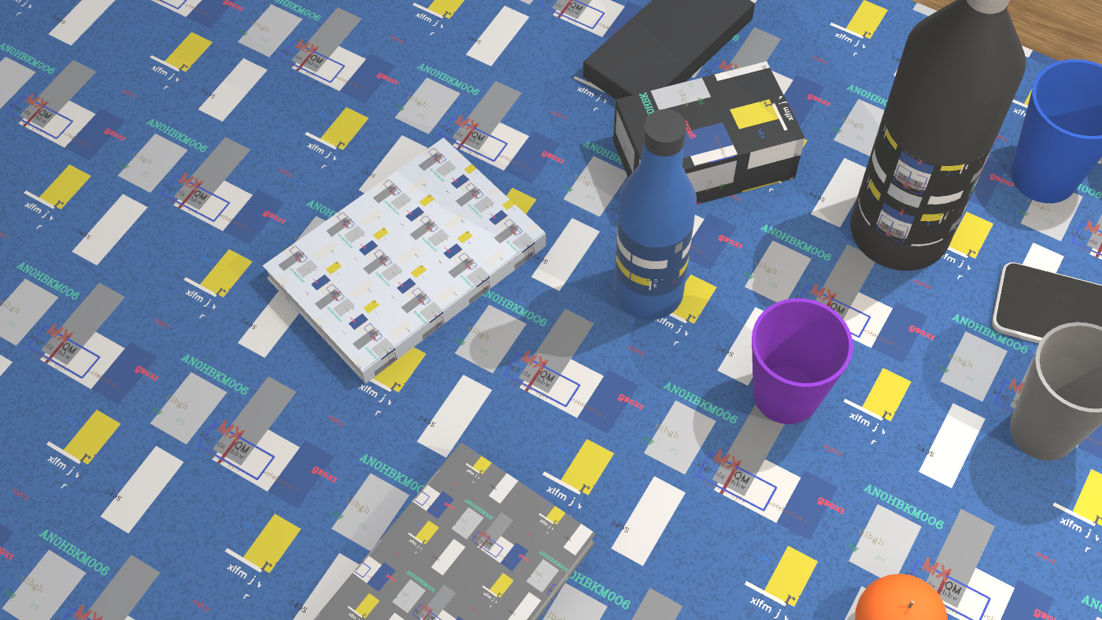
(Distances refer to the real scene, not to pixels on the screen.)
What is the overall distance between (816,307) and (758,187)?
19.5cm

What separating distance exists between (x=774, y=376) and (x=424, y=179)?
0.370 metres

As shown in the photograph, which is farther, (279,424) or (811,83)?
(811,83)

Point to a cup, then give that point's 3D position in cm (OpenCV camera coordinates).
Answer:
[1072,379], at (41.2, 5.5, 112.9)

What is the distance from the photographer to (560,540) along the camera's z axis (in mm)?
1091

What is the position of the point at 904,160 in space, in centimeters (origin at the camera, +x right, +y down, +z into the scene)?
(27.5, -11.7, 111.2)

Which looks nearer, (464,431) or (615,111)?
(464,431)

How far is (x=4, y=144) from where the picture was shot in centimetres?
130.7

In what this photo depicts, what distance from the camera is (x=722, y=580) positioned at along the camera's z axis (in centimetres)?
109.6

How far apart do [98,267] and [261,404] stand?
0.204m

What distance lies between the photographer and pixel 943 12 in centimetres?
102.7

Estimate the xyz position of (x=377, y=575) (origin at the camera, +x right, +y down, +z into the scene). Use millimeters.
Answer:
(-131, 200, 1078)

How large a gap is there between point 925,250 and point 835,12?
0.296 meters

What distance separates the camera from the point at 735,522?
1120 millimetres

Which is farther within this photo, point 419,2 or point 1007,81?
point 419,2

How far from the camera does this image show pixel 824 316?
3.665ft

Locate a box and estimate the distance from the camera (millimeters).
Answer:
(720, 131), 1232 millimeters

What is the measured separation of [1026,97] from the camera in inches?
52.17

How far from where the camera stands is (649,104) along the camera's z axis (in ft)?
4.091
